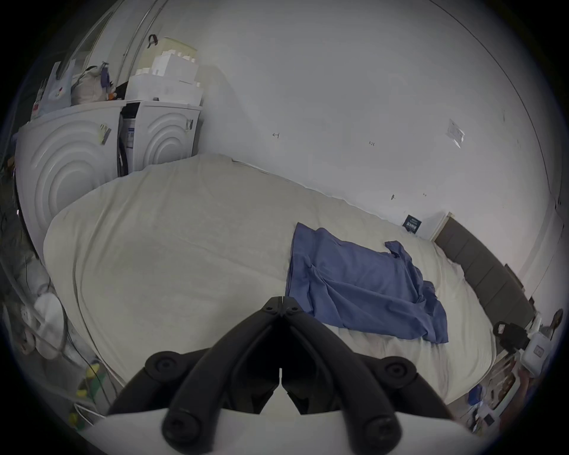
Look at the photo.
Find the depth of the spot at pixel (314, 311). 315 mm.
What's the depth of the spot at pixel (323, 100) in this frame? 899 mm.
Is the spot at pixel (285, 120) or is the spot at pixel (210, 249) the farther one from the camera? The spot at pixel (285, 120).
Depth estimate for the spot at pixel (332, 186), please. 1169 mm.
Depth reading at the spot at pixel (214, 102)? 988 mm.
